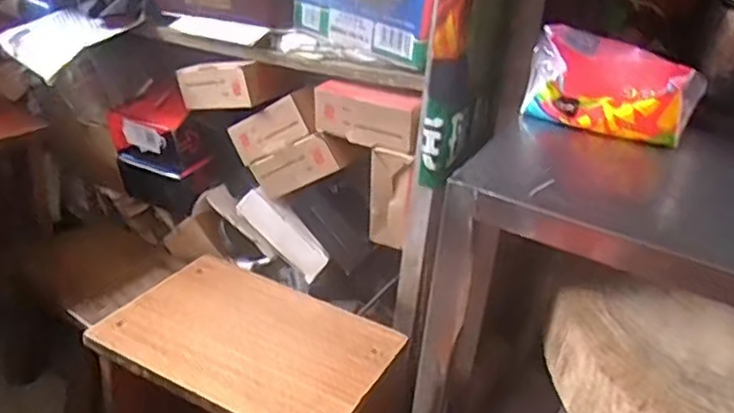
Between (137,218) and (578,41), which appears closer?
(578,41)

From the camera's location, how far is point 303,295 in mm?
803

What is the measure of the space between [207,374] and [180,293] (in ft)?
0.518

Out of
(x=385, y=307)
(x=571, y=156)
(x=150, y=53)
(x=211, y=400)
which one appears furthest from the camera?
(x=150, y=53)

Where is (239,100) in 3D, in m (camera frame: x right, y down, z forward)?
(-0.156, -0.130, 0.793)

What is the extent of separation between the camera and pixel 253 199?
2.718 ft

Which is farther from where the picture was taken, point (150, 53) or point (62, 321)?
point (150, 53)

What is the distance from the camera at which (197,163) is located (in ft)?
2.826

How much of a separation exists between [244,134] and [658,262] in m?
0.546

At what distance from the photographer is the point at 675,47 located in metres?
0.877

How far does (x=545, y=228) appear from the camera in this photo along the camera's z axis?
0.425 metres

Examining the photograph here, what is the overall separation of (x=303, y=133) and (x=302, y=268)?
17.7cm

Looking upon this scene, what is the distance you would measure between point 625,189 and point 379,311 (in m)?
0.378

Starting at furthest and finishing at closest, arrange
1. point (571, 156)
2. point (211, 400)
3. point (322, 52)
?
point (322, 52) > point (211, 400) > point (571, 156)

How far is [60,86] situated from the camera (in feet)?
2.956

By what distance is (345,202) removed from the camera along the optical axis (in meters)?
0.808

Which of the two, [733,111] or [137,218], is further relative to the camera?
[137,218]

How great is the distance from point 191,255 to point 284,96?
27.2cm

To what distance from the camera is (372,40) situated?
70.3 centimetres

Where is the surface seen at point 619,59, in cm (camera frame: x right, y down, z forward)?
(22.7, -13.2, 58.4)

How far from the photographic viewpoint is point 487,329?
973 millimetres

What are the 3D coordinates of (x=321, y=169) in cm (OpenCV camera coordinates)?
(-5.3, -4.4, 76.4)

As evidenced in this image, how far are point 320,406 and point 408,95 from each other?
0.330 m
